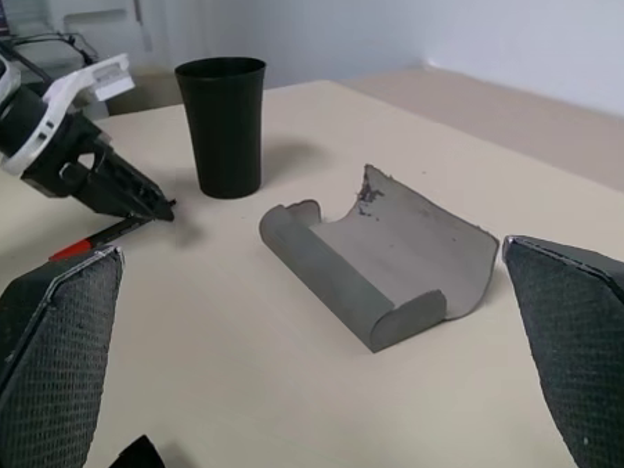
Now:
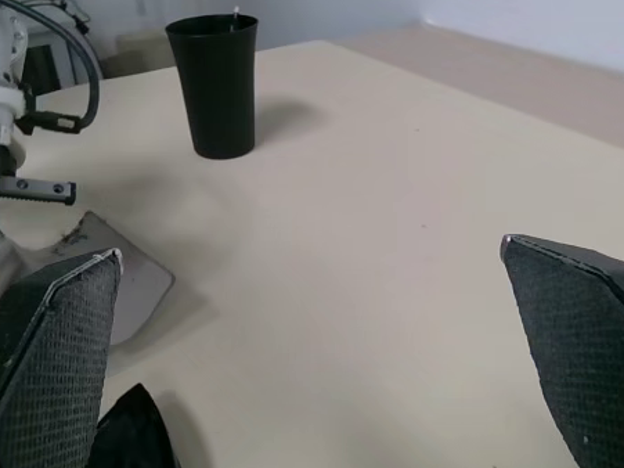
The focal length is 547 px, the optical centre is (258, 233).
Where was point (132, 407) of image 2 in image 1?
[135, 462]
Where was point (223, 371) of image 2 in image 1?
[229, 422]
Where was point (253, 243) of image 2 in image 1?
[260, 286]
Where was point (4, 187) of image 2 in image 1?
moved
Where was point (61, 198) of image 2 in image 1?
moved
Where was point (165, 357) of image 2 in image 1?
[169, 406]
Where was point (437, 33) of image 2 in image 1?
[440, 75]
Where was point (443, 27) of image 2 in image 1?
[446, 69]
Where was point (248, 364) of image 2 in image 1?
[255, 415]
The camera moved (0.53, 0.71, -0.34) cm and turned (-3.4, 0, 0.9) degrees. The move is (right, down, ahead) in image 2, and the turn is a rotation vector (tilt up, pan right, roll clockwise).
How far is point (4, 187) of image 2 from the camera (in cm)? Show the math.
Same point in image 1: it moved, so can't triangulate
Estimated depth: about 30.6 cm
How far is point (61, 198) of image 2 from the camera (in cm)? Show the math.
Same point in image 1: it moved, so can't triangulate
Estimated depth: about 32.4 cm
